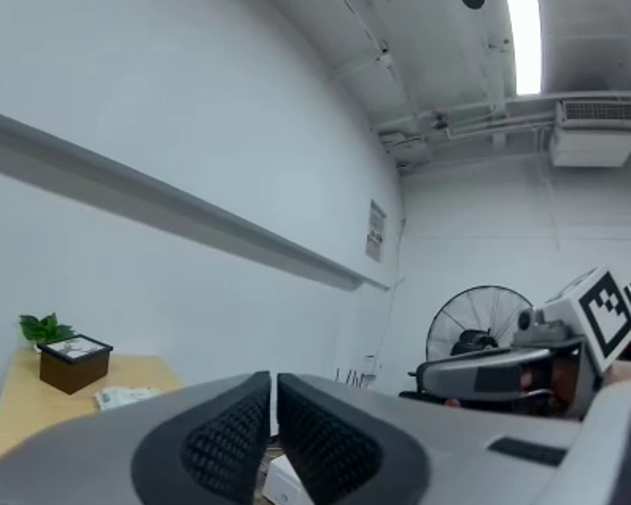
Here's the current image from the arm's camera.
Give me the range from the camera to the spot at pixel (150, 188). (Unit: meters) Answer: 0.87 m
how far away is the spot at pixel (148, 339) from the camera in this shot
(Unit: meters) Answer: 0.88 m
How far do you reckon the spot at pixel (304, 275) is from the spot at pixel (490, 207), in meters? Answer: 2.40 m
